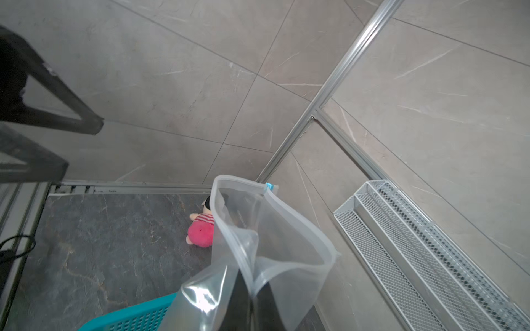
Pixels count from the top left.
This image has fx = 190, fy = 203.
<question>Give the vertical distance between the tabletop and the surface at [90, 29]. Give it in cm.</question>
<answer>~36.6 cm</answer>
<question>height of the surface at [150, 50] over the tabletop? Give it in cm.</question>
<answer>~37.3 cm</answer>
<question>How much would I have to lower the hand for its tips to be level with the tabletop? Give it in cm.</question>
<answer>~45.3 cm</answer>
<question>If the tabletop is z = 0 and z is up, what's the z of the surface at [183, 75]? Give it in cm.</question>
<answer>~34.9 cm</answer>
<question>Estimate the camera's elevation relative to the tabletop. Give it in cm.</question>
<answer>~53.9 cm</answer>
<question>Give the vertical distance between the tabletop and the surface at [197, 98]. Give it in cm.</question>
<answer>~30.6 cm</answer>
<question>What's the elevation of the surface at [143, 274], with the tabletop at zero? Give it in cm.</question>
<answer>~0.0 cm</answer>
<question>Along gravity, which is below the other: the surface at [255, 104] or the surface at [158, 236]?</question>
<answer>The surface at [158, 236]</answer>
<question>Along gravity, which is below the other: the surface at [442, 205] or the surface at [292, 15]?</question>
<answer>The surface at [442, 205]</answer>
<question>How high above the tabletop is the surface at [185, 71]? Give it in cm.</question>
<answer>~36.0 cm</answer>
